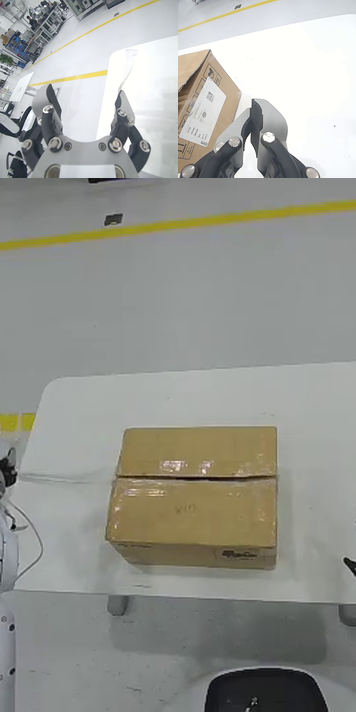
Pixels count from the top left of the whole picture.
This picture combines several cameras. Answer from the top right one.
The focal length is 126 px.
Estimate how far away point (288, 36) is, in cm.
43.3
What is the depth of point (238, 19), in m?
1.898
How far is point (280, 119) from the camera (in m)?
0.099
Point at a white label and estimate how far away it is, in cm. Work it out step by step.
Location: (203, 112)
Endpoints: (192, 142), (216, 84)
Size in the image = √((216 − 192)² + (142 − 84)²) = 63 px
Actual size ≈ 13.0 cm
Depth = focal length × actual size / size in the image = 126 × 13.0 / 63 = 26.0 cm
